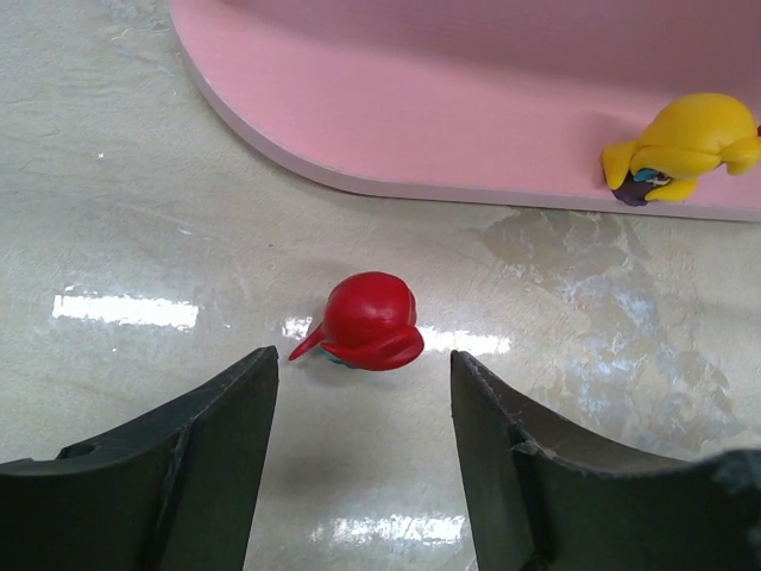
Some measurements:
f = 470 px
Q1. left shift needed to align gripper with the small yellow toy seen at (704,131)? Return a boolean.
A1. false

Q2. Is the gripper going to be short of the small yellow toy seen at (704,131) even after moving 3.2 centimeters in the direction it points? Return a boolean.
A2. true

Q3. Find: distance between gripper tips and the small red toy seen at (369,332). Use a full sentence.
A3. Measured at the fingertips, my distance to the small red toy seen at (369,332) is 11 millimeters.

